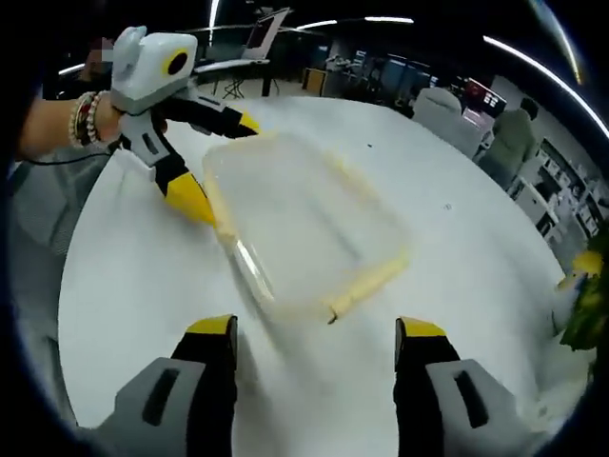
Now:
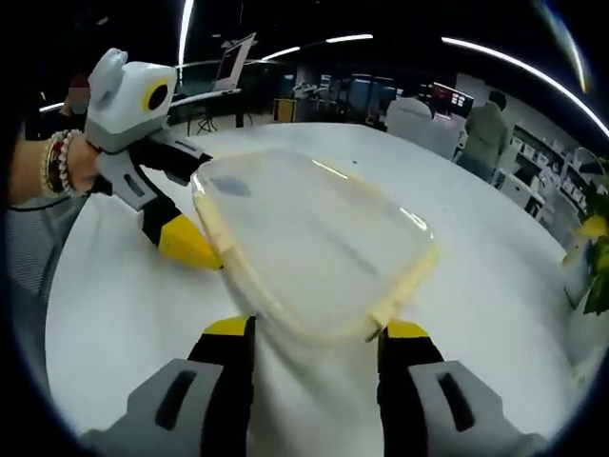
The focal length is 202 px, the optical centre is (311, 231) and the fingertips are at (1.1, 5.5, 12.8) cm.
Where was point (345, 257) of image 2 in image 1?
[334, 242]
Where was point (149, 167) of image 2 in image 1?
[175, 120]
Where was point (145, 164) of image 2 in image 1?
[171, 118]
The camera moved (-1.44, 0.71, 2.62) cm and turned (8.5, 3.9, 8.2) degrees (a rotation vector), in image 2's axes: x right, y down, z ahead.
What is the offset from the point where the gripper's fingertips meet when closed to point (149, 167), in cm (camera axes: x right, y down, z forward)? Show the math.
Match in image 1: (175, 120)
Lens distortion: too large to triangulate
Estimated depth ≈ 14.7 cm
Right of the camera ≈ -16.3 cm
Down from the camera ≈ -6.5 cm
From the fingertips = (right, down, depth) - fingertips = (-16.3, -6.5, 14.7) - (1.1, 5.5, 12.8) = (-17.4, -12.0, 1.9) cm
Between the fingers? no
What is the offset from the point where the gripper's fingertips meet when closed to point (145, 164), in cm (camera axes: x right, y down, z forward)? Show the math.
Match in image 1: (171, 118)
Lens distortion: too large to triangulate
Estimated depth ≈ 14.1 cm
Right of the camera ≈ -16.6 cm
Down from the camera ≈ -6.7 cm
From the fingertips = (right, down, depth) - fingertips = (-16.6, -6.7, 14.1) - (1.1, 5.5, 12.8) = (-17.7, -12.2, 1.3) cm
Between the fingers? no
